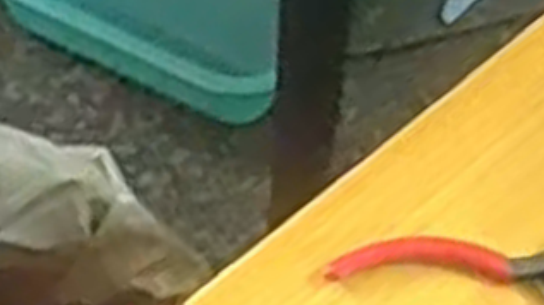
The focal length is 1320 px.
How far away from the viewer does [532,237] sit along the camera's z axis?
0.46m

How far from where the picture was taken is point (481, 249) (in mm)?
453

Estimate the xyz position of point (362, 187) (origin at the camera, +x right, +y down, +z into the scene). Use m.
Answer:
(0.032, 0.012, 0.469)

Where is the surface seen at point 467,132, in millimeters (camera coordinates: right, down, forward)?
(71, -7, 481)

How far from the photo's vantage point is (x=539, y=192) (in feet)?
1.54

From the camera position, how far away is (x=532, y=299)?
0.45m

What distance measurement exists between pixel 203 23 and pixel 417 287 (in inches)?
29.94

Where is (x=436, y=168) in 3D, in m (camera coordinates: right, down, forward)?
(0.059, 0.006, 0.473)

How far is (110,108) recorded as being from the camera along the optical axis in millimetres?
1070

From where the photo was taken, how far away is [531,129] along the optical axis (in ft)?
1.59

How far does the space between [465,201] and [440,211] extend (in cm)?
1.0

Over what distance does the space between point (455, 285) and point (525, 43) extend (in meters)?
0.10

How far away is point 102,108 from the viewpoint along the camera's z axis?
3.515 feet

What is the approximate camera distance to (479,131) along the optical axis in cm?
48.2

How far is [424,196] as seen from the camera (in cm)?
46.7
